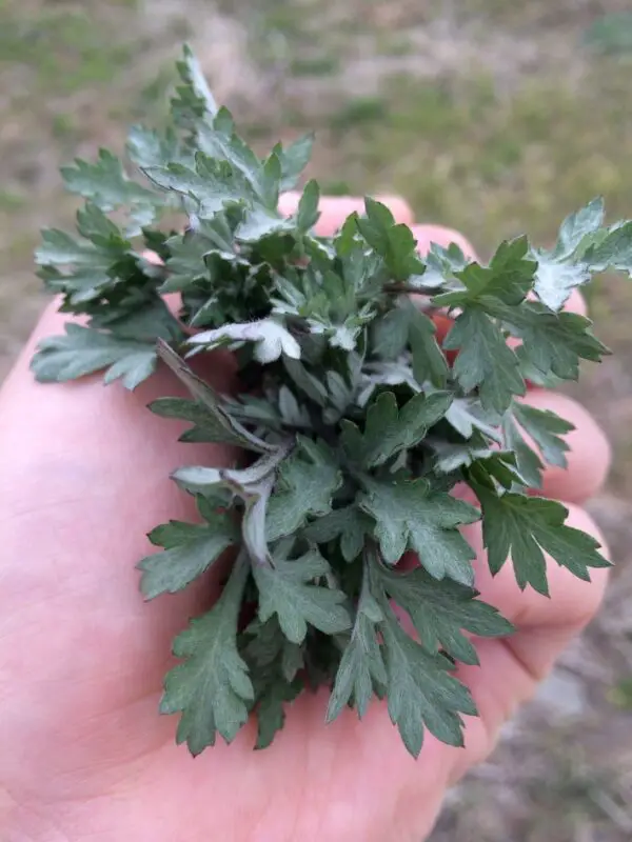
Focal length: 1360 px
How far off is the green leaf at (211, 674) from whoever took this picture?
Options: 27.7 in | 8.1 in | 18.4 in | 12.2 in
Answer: 8.1 in
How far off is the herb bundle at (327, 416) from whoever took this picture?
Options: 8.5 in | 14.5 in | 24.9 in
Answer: 8.5 in
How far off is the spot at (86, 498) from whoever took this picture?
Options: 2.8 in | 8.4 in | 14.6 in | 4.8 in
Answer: 8.4 in
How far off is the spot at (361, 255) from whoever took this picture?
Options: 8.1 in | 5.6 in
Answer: 8.1 in
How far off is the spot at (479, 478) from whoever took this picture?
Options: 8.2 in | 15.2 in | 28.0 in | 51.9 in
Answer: 8.2 in
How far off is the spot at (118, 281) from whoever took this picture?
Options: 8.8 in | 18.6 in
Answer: 8.8 in
